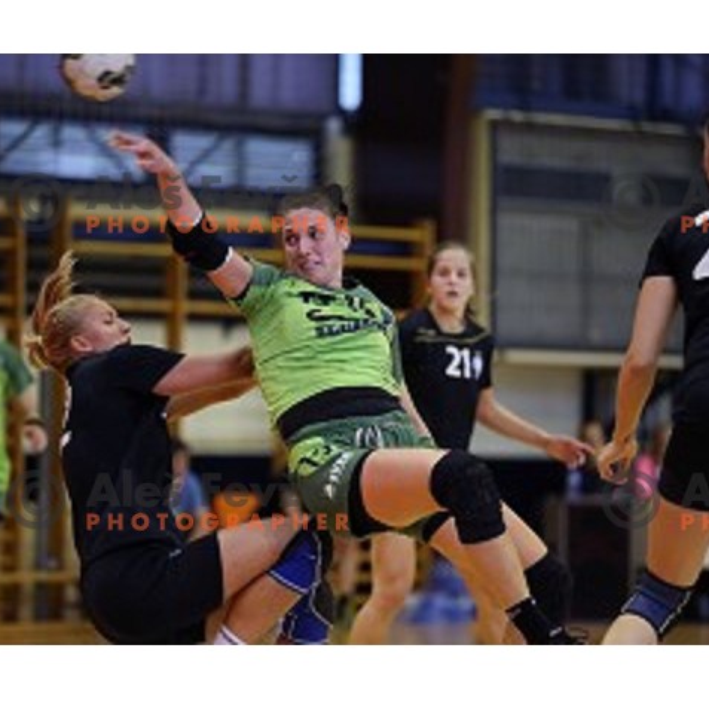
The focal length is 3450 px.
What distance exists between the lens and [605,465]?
31.0 ft

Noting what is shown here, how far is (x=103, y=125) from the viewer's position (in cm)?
2135

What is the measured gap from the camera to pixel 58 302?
951cm

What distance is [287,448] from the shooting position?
954 centimetres

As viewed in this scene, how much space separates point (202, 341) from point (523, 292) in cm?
213

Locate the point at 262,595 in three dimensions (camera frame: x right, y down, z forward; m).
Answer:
(-0.23, 0.60, 8.57)

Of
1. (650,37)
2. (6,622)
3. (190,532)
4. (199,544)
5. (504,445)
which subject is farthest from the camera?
(504,445)

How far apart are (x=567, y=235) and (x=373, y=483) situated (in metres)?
13.5

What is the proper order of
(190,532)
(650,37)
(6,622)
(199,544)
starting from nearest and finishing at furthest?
(199,544)
(650,37)
(190,532)
(6,622)

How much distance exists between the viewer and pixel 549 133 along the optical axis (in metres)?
22.6

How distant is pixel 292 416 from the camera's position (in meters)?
9.42

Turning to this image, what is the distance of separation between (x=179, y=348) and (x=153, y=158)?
918 centimetres

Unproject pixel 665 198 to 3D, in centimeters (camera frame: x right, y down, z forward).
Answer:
(184, -93, 2051)

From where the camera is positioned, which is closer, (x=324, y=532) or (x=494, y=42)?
(x=324, y=532)

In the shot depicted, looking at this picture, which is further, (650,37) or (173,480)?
(650,37)

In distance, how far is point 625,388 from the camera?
883 centimetres

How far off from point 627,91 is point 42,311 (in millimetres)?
13674

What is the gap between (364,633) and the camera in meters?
12.0

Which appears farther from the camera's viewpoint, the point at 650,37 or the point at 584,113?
the point at 584,113

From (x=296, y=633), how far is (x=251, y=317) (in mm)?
932

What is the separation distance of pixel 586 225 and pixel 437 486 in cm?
1365

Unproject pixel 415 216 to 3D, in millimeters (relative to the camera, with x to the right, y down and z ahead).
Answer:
(372, -845, 21116)

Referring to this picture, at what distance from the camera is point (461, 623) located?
19.5m
